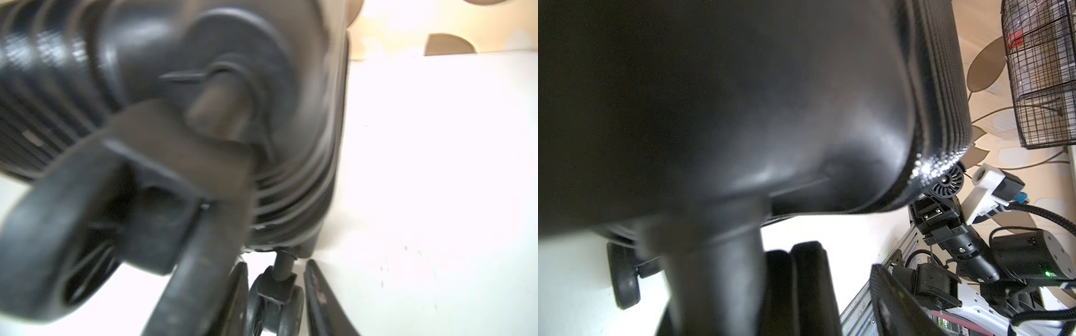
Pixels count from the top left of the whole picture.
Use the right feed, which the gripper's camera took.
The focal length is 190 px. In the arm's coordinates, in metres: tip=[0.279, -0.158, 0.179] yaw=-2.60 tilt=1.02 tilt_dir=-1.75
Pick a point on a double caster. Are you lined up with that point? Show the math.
Double caster: pixel (793, 290)
Where the gripper would land if it went straight down: (806, 273)
Gap right in the picture ≈ -0.030 m
Gap up in the picture ≈ 0.005 m (as if seen from straight overhead; perspective puts the point's pixel below the landing spot)
Picture right, in the arm's axes = (cos(yaw), sin(yaw)) = (cos(-2.60), sin(-2.60)) = (-0.857, -0.516)
Picture up, in the arm's axes = (-sin(yaw), cos(yaw)) = (0.516, -0.857)
Move = gap right × picture right + gap up × picture up = -0.030 × (-0.857, -0.516) + 0.005 × (0.516, -0.857) = (0.028, 0.011) m
New position = tip + move = (0.279, -0.158) + (0.028, 0.011) = (0.307, -0.147) m
Distance to move = √(0.028² + 0.011²) = 0.030 m
Lined up (within 0.02 m)? 0.030 ≥ 0.02, so no
